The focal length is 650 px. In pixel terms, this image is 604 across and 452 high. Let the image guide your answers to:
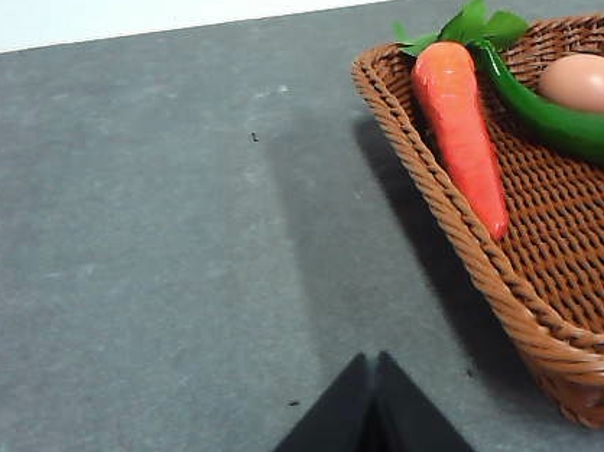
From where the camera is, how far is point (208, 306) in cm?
33.3

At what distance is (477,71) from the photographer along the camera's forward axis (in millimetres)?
407

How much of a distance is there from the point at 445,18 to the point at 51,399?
1.713 feet

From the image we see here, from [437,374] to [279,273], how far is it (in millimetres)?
106

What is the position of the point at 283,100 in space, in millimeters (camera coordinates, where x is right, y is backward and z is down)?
(-14, -530, -101)

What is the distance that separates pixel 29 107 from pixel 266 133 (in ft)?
0.729

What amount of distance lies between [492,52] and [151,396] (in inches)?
11.02

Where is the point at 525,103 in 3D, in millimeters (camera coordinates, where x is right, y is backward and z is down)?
(136, -387, -75)

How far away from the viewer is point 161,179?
0.444m

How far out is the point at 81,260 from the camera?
0.379 m

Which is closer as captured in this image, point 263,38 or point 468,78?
point 468,78

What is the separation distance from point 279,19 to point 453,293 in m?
0.479

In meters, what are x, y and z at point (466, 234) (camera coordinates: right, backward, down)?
(0.063, -0.246, 0.003)

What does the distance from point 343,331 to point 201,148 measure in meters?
0.219

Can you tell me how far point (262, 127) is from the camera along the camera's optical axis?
19.33 inches

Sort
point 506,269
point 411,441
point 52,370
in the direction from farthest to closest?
1. point 52,370
2. point 506,269
3. point 411,441

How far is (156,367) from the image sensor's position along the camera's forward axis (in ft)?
0.996

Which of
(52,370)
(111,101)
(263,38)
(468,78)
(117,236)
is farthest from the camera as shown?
(263,38)

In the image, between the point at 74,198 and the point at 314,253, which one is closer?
the point at 314,253

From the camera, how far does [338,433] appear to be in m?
0.091

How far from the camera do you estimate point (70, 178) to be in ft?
1.512

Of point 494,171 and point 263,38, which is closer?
point 494,171

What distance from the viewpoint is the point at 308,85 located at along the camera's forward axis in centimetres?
54.7
